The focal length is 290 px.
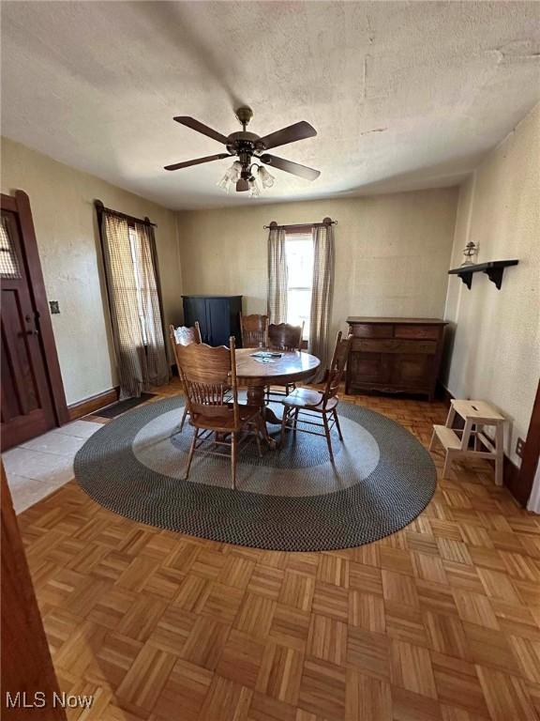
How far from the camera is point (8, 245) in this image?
7.92 ft

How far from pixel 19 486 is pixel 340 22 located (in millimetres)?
3229

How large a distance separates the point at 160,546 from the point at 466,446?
208cm

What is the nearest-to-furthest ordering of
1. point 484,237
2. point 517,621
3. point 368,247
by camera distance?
point 517,621
point 484,237
point 368,247

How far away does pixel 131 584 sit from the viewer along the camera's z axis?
135 cm

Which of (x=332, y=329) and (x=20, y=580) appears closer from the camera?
(x=20, y=580)

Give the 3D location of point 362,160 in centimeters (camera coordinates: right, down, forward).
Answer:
(87, -188, 271)

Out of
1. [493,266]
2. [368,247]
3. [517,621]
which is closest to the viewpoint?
[517,621]

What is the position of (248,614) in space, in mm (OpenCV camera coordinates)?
(-89, 1074, 1226)

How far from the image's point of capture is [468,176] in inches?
124

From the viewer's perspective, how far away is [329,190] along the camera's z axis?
139 inches

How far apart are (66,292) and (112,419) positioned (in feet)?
4.47

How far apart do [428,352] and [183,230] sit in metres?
3.96

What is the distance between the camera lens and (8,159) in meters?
2.34

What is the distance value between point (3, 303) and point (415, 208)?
176 inches

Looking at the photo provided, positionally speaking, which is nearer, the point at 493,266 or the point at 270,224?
the point at 493,266

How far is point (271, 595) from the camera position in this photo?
130 centimetres

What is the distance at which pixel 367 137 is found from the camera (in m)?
2.31

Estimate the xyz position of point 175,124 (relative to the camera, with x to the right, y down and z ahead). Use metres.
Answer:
(-0.68, -1.71, 2.10)

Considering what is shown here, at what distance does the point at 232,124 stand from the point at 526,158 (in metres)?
2.09

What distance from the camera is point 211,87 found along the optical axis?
1.71 meters

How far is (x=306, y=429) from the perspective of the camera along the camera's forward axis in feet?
9.20

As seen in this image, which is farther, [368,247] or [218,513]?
[368,247]
